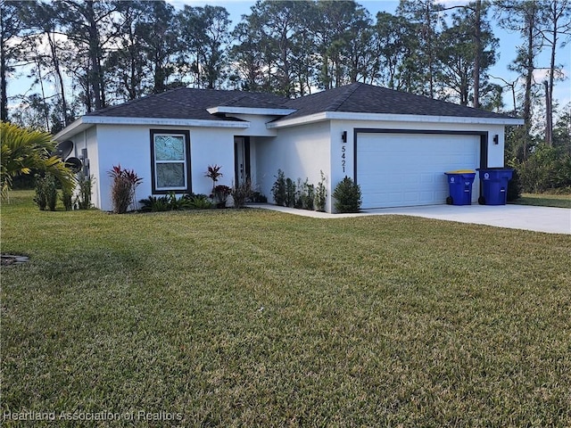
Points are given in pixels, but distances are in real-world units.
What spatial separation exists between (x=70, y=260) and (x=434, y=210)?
8.60 meters

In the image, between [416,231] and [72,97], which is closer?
[416,231]

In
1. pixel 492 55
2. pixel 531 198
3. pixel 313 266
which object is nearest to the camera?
pixel 313 266

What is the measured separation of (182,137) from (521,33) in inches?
794

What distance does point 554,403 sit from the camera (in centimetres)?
268

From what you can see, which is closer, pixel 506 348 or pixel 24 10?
pixel 506 348

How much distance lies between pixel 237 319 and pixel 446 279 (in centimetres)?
233

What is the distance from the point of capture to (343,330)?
3732 mm

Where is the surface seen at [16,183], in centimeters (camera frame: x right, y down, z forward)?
(-1407, -161, 2578)

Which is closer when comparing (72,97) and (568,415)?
(568,415)

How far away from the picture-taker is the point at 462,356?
3.26 meters

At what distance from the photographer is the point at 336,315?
406 cm

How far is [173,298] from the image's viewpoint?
4520mm

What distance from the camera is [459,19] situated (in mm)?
27859

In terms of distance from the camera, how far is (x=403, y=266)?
5656 millimetres

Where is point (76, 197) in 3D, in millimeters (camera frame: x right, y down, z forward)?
(-6138, -484, 14461)

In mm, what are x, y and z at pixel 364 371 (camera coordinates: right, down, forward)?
(490, 977, 3059)

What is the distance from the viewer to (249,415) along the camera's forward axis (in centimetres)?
259

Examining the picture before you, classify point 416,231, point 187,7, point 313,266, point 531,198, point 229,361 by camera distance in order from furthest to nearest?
point 187,7 > point 531,198 > point 416,231 > point 313,266 > point 229,361

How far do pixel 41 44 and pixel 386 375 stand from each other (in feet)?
112

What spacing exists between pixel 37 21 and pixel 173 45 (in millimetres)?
7924

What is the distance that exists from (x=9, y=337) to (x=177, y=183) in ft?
32.9

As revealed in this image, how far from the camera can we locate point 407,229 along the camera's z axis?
8500 mm
